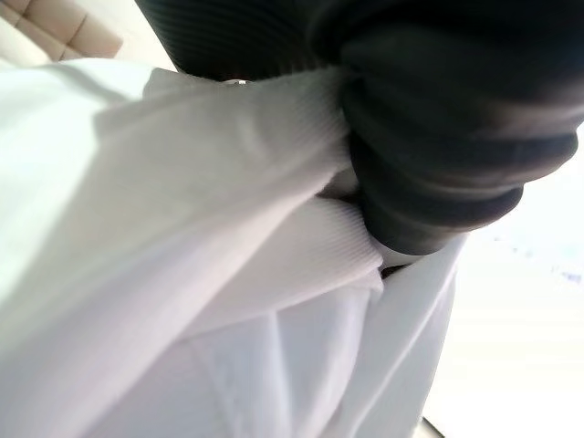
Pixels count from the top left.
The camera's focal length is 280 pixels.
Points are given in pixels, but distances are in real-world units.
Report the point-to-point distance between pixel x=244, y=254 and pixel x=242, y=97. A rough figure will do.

4 cm

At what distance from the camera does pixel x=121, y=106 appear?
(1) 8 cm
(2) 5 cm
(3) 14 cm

1

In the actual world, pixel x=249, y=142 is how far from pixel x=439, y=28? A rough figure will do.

4 cm

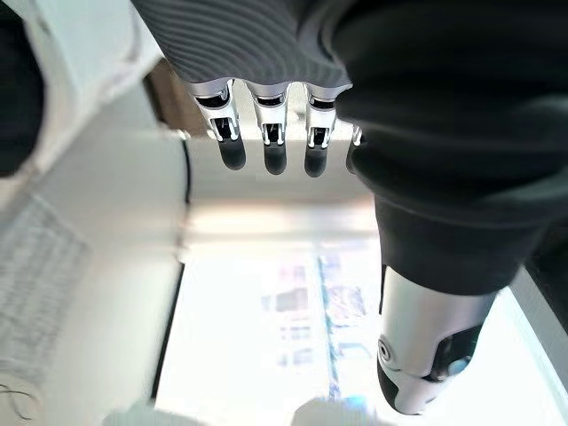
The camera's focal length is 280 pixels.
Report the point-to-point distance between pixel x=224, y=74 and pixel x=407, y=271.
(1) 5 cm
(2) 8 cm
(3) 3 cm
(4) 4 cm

2

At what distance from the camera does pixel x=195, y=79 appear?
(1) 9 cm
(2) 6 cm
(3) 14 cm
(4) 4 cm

1

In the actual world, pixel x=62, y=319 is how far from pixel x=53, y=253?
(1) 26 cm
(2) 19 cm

1

